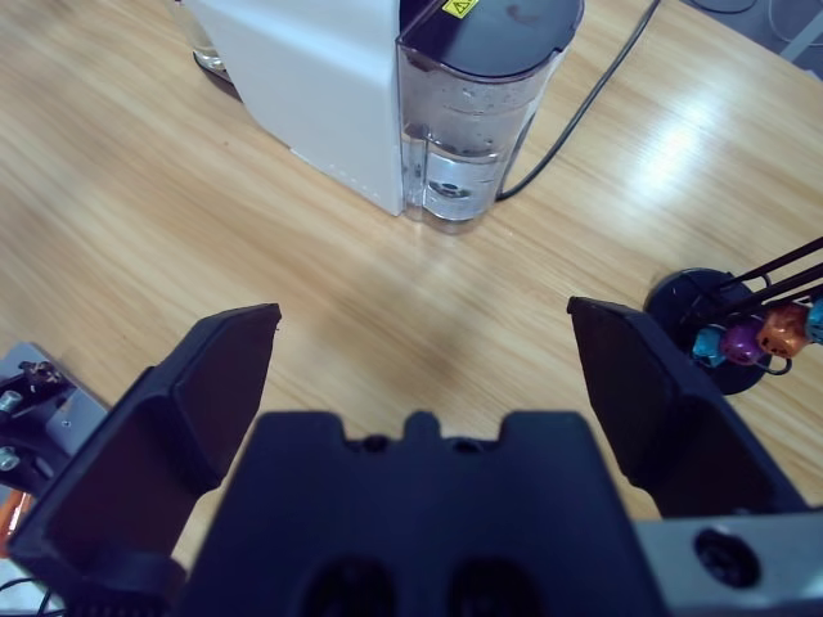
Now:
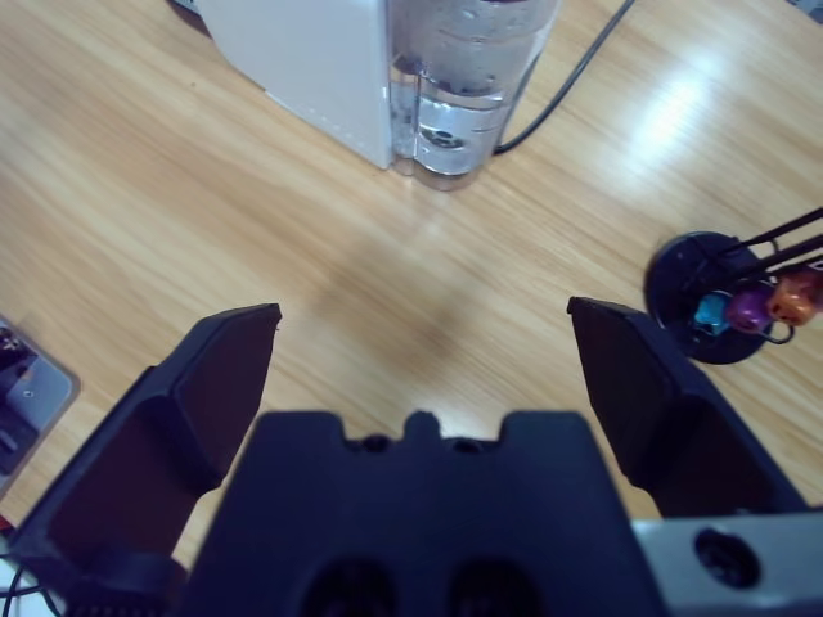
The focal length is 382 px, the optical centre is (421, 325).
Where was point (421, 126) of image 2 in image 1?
[429, 179]
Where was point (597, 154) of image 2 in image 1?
[593, 199]
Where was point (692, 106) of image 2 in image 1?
[682, 152]
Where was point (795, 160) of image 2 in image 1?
[785, 198]
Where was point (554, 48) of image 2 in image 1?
[550, 104]
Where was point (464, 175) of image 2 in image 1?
[470, 220]
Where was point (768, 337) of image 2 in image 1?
[766, 368]
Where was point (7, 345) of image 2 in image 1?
[49, 377]
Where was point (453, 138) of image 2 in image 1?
[458, 189]
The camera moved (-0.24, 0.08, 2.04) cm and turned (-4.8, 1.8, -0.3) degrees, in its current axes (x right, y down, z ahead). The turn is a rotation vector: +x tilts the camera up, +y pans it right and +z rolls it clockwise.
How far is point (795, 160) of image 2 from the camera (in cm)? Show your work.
Same point in image 1: (785, 198)
Lens distortion: too large to triangulate
Estimated depth ~ 34.3 cm
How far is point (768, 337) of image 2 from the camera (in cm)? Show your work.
Same point in image 1: (766, 368)
Lens distortion: small
Without the rotation = (766, 368) rotated by (4.8, -1.8, 0.3) degrees = (743, 337)
Disparity in x = 743 - 768 = -25 px
Pixels from centre = 743 - 421 = 322 px
Depth = (focal length * move right - pixels from centre * move ahead) / disparity = (382 * (-0.24) - 322 * 2.04) / (-25) = (-91.68 - 656.88) / (-25) = -748.56 / (-25) = 29.9 cm
